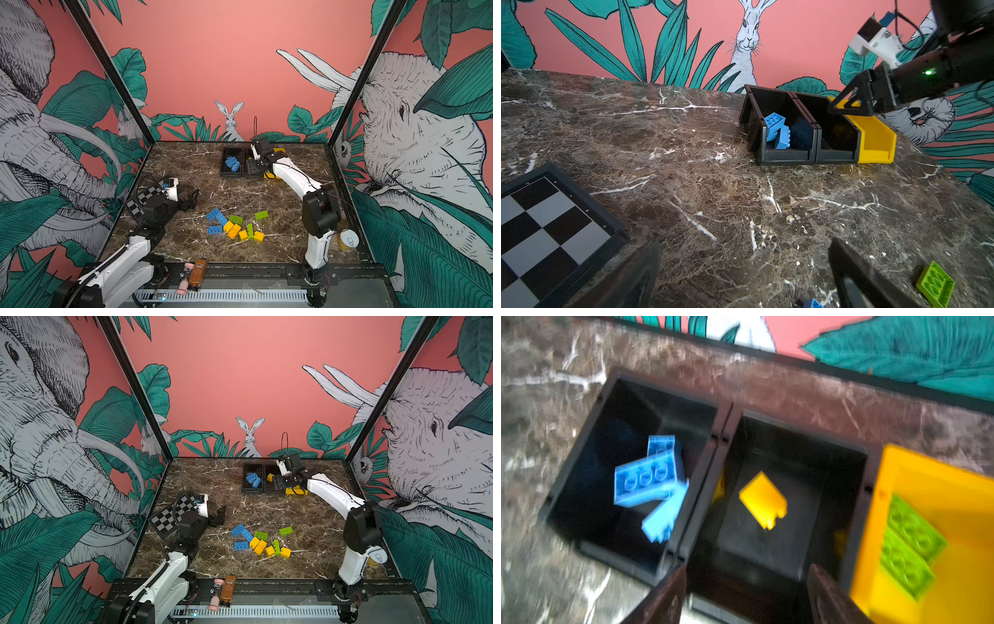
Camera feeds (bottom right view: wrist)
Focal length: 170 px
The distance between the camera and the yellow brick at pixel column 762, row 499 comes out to 16.8 centimetres.
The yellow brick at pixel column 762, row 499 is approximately 4.3 centimetres in width.
